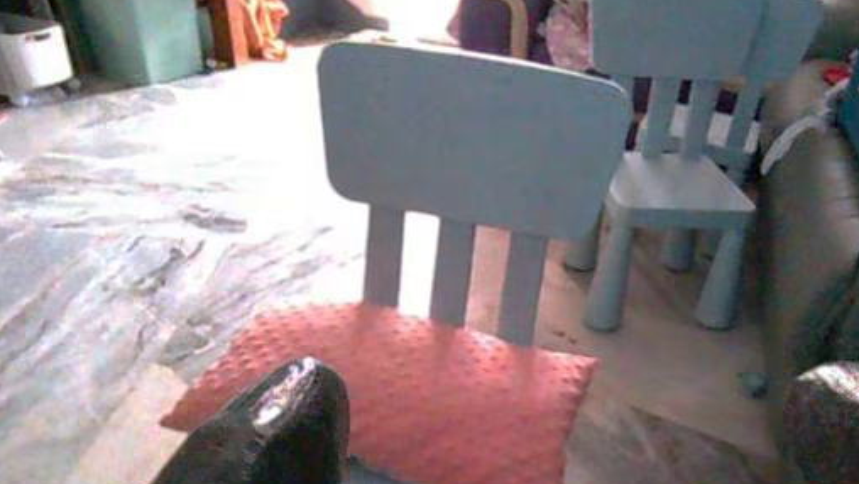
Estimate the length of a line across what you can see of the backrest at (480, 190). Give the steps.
Real size ≈ 33.5 cm
Edge pixels: (326, 153), (594, 219)
Size in pixels = √((594 - 326)² + (219 - 153)²) = 276 px
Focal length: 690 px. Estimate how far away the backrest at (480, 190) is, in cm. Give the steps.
Depth = focal length × real size / size in pixels = 690 × 33.5 / 276 = 83.8 cm
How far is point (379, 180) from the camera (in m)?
0.843
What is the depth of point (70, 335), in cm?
133.2
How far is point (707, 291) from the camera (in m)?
1.514
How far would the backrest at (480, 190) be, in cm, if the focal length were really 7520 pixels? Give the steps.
Depth = focal length × real size / size in pixels = 7520 × 33.5 / 276 = 912.8 cm
